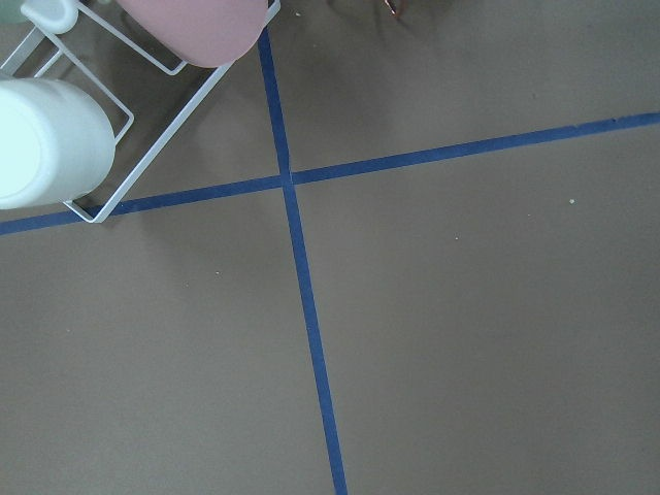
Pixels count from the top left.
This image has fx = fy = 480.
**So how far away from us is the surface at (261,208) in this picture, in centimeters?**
Roughly 37.9 centimeters

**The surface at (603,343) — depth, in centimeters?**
Roughly 38.7 centimeters

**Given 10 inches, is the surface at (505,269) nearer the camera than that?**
No

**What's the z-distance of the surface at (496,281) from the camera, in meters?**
Roughly 0.384 meters

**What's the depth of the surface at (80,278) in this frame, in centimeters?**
Roughly 37.7 centimeters

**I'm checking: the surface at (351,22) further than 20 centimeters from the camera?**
Yes

